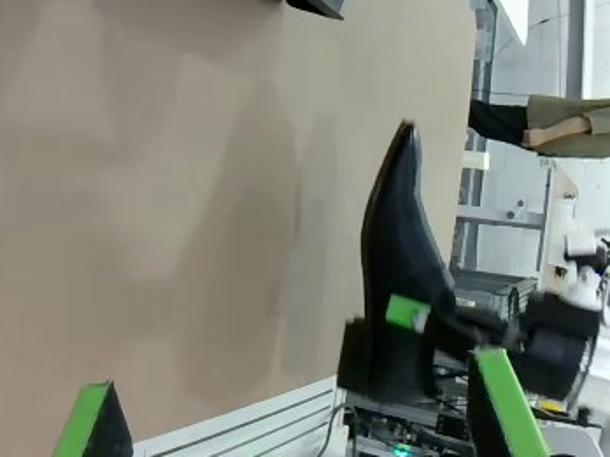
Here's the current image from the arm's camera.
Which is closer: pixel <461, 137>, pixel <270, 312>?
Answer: Pixel <270, 312> is closest.
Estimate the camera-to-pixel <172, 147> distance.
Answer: Roughly 45.3 centimeters from the viewpoint.
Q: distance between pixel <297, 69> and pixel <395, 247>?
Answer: 19.2 centimeters or so.
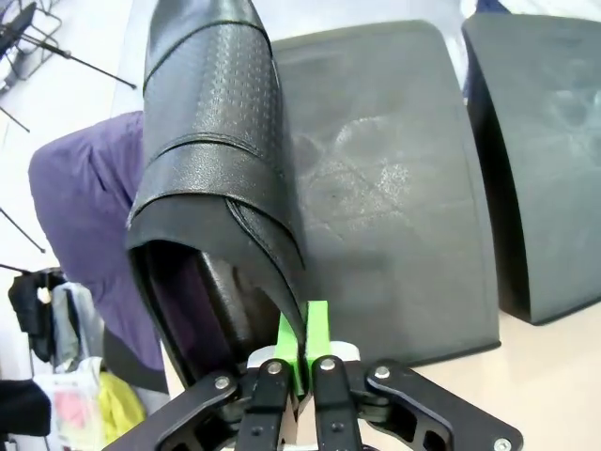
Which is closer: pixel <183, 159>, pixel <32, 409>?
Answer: Pixel <183, 159> is closest.
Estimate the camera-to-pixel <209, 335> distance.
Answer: Roughly 14.6 centimeters from the viewpoint.
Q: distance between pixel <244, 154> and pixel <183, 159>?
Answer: 2.4 centimeters or so.
